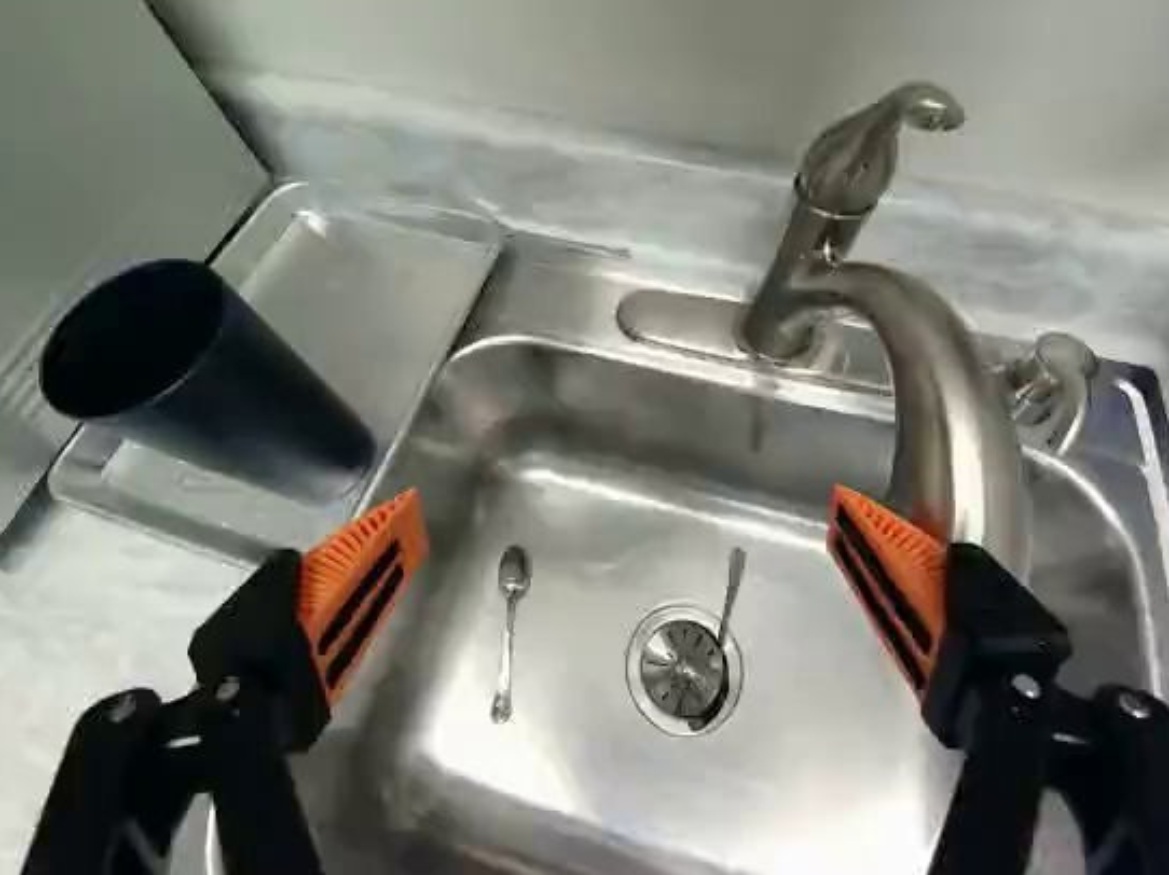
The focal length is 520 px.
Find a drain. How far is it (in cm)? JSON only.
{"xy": [676, 669], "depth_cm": 49.9}
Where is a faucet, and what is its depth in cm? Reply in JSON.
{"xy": [958, 457], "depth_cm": 17.4}
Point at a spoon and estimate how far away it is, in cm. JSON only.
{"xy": [512, 576], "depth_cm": 53.3}
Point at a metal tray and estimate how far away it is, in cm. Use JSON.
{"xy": [369, 281], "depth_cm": 46.9}
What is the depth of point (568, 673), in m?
0.496
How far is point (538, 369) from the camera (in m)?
0.470
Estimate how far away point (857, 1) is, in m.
0.305
